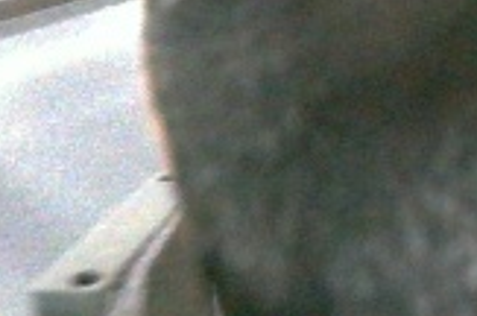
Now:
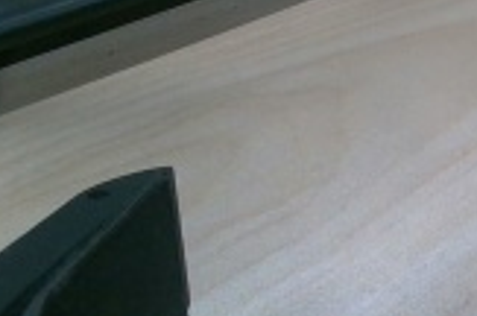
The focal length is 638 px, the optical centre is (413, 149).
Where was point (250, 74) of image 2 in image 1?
out of view
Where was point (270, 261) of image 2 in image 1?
out of view
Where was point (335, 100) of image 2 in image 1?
out of view
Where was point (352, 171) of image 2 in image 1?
out of view
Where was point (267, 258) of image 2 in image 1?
out of view
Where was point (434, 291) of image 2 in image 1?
out of view
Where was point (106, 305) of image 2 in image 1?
on the gripper
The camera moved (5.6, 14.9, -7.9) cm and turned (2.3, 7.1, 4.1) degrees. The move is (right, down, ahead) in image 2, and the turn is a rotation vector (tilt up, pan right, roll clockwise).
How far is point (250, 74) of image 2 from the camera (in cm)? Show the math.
In image 1: out of view, so can't triangulate
Depth by eye ≈ 16.1 cm
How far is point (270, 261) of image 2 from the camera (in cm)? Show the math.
In image 1: out of view, so can't triangulate
Depth by eye ≈ 13.5 cm
